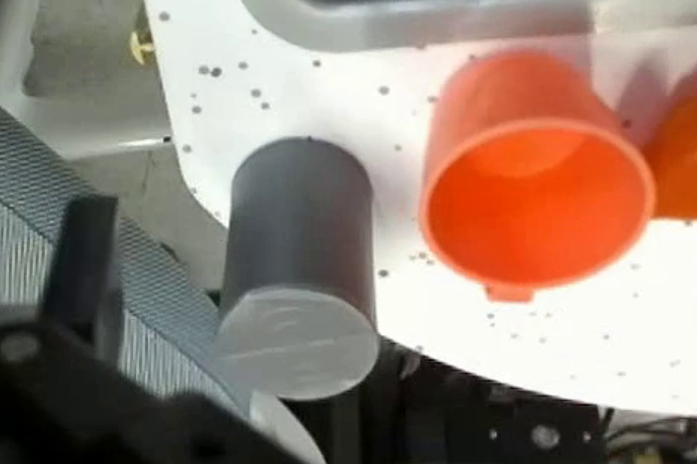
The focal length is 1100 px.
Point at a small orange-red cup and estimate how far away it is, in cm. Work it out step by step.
Pixel: (540, 187)
Opposite edges: (451, 77), (587, 276)
Apparent span = sqrt((587 - 451)**2 + (276 - 77)**2) = 241 px
Real span ~ 6.4 cm
Depth = focal length * real span / apparent span = 1100 * 6.4 / 241 = 29.2 cm
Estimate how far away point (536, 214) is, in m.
0.306
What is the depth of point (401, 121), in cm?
31.8
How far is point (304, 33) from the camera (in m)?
0.298
